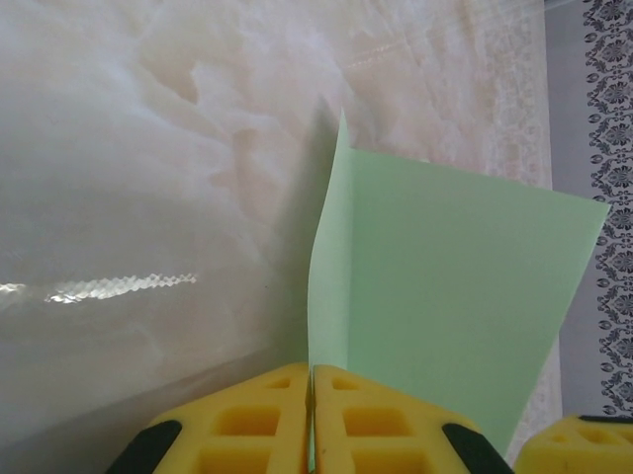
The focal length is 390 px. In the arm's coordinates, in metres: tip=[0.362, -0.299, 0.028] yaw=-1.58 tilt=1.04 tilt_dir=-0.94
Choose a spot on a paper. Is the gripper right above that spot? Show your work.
Paper: pixel (447, 271)
Where the gripper would land: (272, 373)
Error right in the image: about 0.042 m
Error up in the image: about 0.027 m
Image right, in the arm's axes = (cos(yaw), sin(yaw)) = (cos(-1.58), sin(-1.58)) = (-0.009, -1.000)
Image up, in the arm's axes = (-sin(yaw), cos(yaw)) = (1.000, -0.009)
Move = error right * image right + error up * image up = 0.042 * (-0.009, -1.000) + 0.027 * (1.000, -0.009) = (0.027, -0.042) m
Target = tip + move = (0.362, -0.299) + (0.027, -0.042) = (0.389, -0.341) m
Length of the move = sqrt(0.027^2 + (-0.042)^2) = 0.050 m
Lined up (within 0.02 m)? 0.050 >= 0.02, so no
